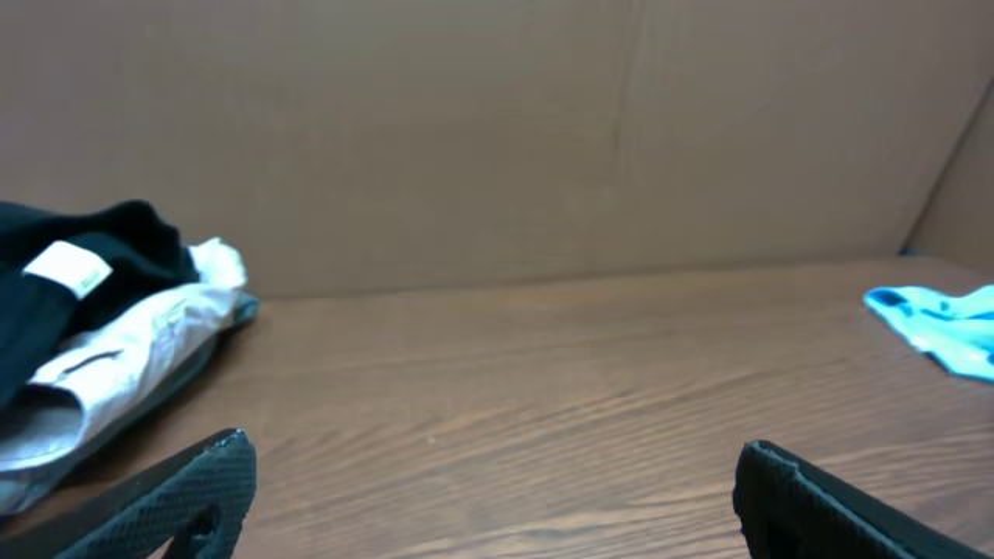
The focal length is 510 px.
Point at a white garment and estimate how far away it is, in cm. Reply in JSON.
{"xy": [115, 362], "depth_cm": 30.9}
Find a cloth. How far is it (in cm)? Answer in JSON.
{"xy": [943, 323], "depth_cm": 63.6}
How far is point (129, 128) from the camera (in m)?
0.483
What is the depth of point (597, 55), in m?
0.578
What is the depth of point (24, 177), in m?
0.479
